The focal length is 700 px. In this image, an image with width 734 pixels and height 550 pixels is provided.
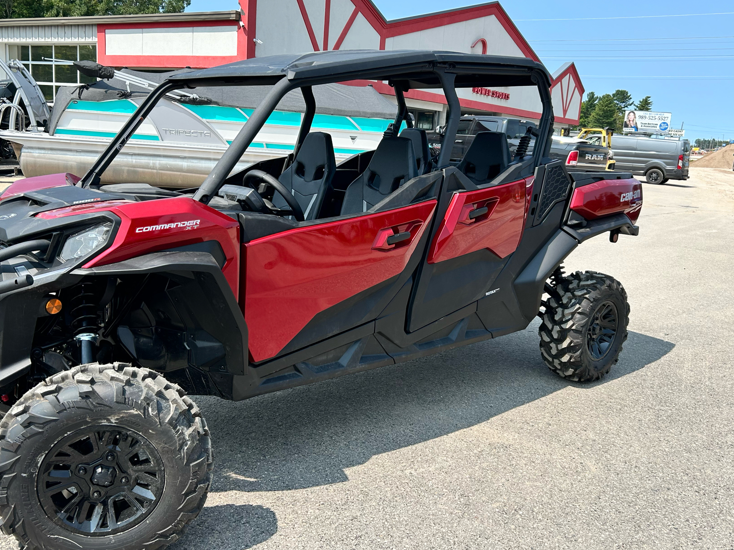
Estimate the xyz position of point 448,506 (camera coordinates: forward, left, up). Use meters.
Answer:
(3.11, -0.36, -1.02)

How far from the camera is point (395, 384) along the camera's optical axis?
4585 millimetres

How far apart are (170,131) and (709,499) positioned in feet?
31.3

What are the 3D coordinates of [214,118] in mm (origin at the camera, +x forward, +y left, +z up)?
(10694, 2355, 2425)

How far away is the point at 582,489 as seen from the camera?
3345 mm

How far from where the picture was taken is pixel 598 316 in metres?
4.77

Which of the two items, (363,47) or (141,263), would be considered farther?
(363,47)

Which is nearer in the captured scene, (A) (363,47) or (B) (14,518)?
(B) (14,518)

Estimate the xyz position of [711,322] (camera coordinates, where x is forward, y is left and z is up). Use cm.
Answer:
(660, -322, -44)

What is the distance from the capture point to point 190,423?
2.61 metres

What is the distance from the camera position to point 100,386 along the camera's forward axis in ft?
8.16

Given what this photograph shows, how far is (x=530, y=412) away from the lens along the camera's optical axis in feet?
14.0

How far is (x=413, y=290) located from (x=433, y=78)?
125 centimetres

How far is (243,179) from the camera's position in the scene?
3.99m

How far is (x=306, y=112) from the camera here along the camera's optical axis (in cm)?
479

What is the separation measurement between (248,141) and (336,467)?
161 cm

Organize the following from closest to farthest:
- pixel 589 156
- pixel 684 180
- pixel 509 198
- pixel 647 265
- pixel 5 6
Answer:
1. pixel 509 198
2. pixel 647 265
3. pixel 589 156
4. pixel 684 180
5. pixel 5 6

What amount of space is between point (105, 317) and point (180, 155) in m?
8.38

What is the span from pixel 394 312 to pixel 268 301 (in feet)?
2.76

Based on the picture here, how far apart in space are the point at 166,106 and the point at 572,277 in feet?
27.1

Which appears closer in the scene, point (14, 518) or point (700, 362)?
point (14, 518)

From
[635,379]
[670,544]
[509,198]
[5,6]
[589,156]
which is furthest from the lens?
[5,6]

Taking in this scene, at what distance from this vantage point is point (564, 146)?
19.7 m
